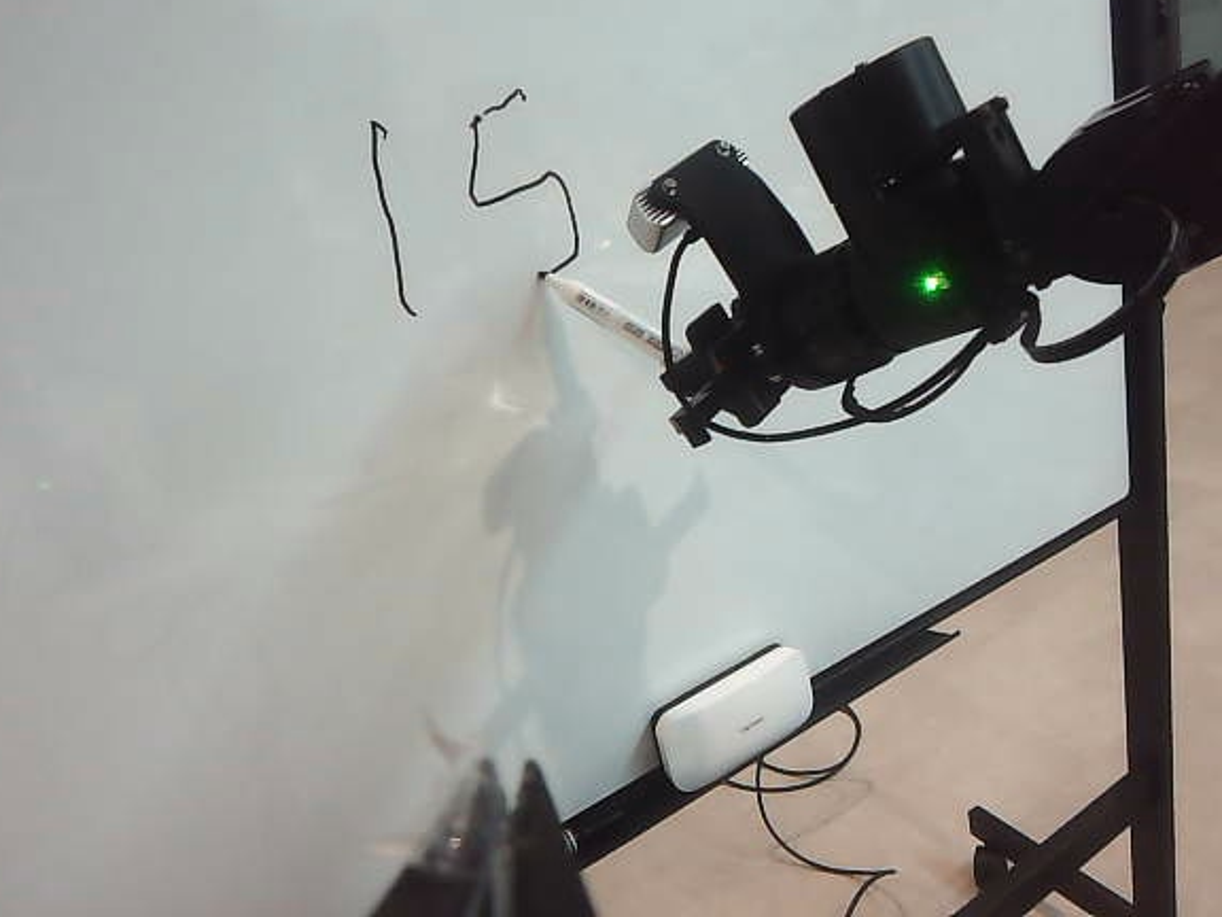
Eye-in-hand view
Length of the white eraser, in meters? 0.128 m
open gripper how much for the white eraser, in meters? 0.065 m
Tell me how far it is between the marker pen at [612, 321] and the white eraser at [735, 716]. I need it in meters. 0.300 m
